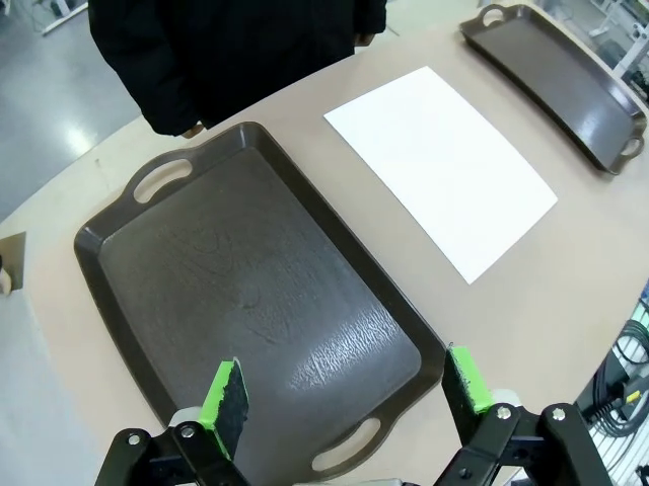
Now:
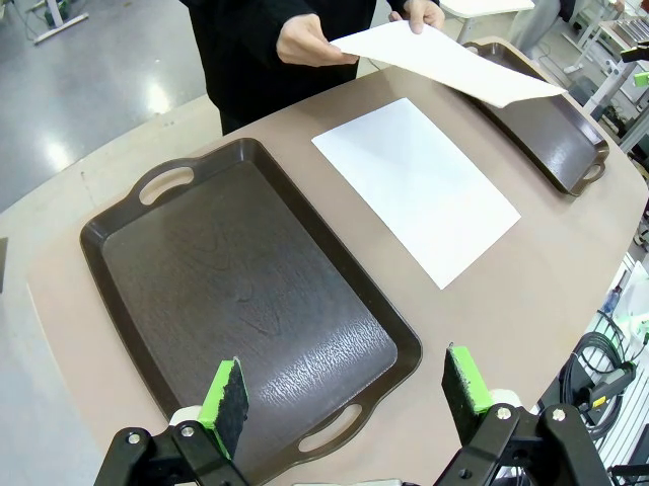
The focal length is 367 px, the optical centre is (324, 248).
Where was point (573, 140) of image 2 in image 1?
[609, 110]
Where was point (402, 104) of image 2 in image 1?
[423, 73]
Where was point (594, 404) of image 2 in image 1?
[628, 399]
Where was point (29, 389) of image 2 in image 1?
[54, 381]
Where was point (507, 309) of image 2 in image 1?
[543, 305]
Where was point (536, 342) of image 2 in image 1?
[573, 342]
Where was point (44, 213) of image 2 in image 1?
[60, 203]
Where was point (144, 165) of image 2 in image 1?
[160, 148]
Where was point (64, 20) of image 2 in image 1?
[70, 9]
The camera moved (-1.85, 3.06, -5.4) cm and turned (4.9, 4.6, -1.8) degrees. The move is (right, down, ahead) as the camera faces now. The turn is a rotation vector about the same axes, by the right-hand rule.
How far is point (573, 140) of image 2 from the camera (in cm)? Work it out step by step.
Match in image 1: (609, 110)
Lens distortion: too large to triangulate
Depth ≈ 66.7 cm
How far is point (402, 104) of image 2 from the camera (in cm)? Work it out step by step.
Match in image 1: (423, 73)
Lens distortion: too large to triangulate
Depth ≈ 62.0 cm
